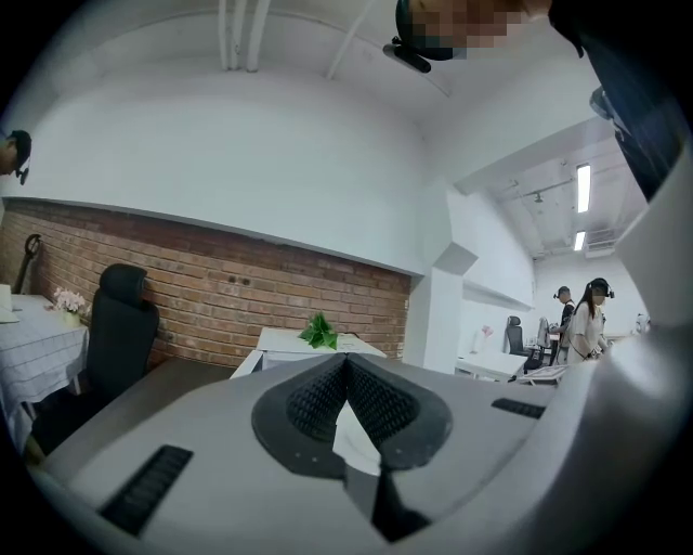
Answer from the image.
- The spot at (x=199, y=338) or the spot at (x=419, y=266), farther from camera? Return JSON.
- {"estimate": "spot at (x=419, y=266)"}
- Give an estimate of the distance between the spot at (x=289, y=237) and the spot at (x=426, y=231). [m] Return JSON.
- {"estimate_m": 0.959}
- Work out which of the spot at (x=289, y=237) and the spot at (x=426, y=231) is closer to the camera. Return JSON.
- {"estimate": "spot at (x=289, y=237)"}
- Can you tell how far the spot at (x=242, y=267) is from the camera? [m] Return JSON.
- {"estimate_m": 0.738}
- Estimate how far from the lens the spot at (x=369, y=389) is. [m] Return JSON.
- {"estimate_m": 0.080}
- How far off is the spot at (x=242, y=267) from the spot at (x=419, y=266)? [m] Return JSON.
- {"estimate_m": 1.080}
- How far away from the viewer does the spot at (x=239, y=178) sit? [m] Return JSON.
- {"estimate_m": 0.637}
